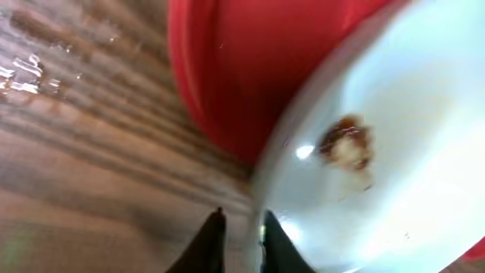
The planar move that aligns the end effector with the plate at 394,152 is 3.1 inches right and 0.4 inches up.
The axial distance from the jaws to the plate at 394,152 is 1.5 inches.
